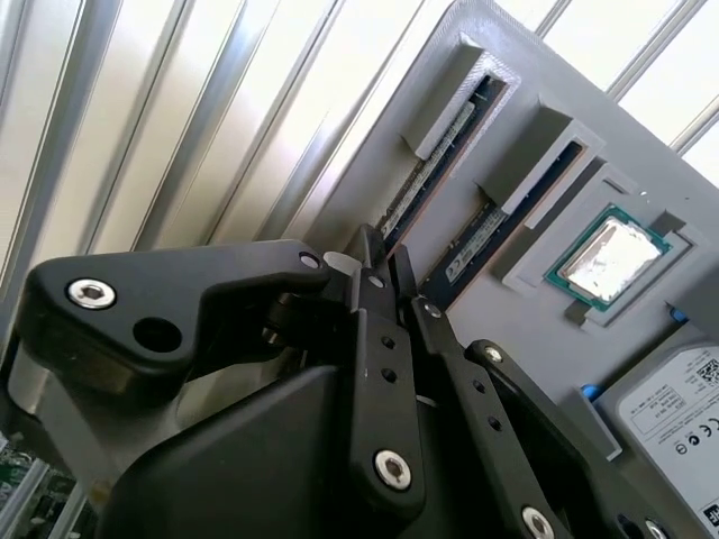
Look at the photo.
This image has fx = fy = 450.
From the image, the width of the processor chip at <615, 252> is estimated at 37 millimeters.
